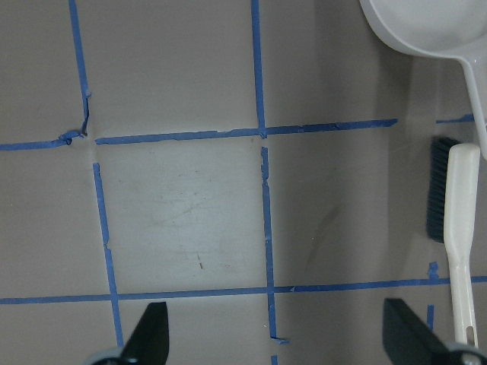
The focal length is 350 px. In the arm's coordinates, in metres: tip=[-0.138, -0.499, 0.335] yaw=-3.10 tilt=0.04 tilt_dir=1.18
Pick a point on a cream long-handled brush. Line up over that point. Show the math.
Cream long-handled brush: pixel (452, 199)
Where the gripper would land: (260, 187)
Gap right in the picture ≈ 0.243 m
Gap up in the picture ≈ -0.012 m
Picture right, in the arm's axes = (cos(yaw), sin(yaw)) = (cos(-3.10), sin(-3.10)) = (-0.999, -0.042)
Picture up, in the arm's axes = (-sin(yaw), cos(yaw)) = (0.042, -0.999)
Move = gap right × picture right + gap up × picture up = 0.243 × (-0.999, -0.042) + (-0.012) × (0.042, -0.999) = (-0.243, 0.002) m
Target = tip + move = (-0.138, -0.499) + (-0.243, 0.002) = (-0.381, -0.497) m
Distance to move = √((-0.243)² + 0.002²) = 0.243 m
Lined up already (within 0.02 m)? 0.243 ≥ 0.02, so no
